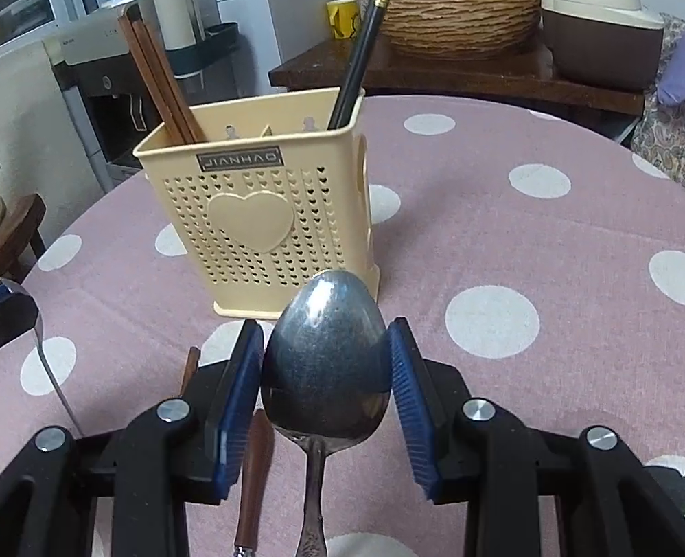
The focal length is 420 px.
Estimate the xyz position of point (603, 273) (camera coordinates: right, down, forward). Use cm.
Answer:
(21.8, 0.2, 30.5)

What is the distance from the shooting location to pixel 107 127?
37.17 inches

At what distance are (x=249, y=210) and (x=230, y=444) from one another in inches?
7.56

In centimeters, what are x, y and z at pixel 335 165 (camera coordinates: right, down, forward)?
(-0.3, -6.0, 22.1)

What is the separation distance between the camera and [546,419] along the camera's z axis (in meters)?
0.233

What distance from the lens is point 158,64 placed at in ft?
0.842

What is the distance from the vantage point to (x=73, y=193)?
0.981 metres

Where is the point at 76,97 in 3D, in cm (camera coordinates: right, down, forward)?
(-71.8, -46.6, 89.1)

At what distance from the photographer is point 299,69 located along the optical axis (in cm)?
83.7

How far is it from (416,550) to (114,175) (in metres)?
1.176

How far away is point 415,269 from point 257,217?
0.486 feet

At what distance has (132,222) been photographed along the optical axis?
18.50 inches

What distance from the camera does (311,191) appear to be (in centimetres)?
23.9

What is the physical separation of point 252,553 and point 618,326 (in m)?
0.288

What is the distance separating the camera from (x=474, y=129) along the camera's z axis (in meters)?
0.512

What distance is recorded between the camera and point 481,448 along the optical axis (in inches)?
2.95

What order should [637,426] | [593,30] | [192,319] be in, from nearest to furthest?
[637,426], [192,319], [593,30]

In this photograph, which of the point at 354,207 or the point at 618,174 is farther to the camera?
the point at 618,174

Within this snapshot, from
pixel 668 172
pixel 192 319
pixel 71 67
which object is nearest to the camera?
pixel 192 319

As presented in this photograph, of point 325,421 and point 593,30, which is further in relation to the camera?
point 593,30

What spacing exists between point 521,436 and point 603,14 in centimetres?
69.0

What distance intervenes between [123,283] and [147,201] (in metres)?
0.159

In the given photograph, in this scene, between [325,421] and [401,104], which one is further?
[401,104]
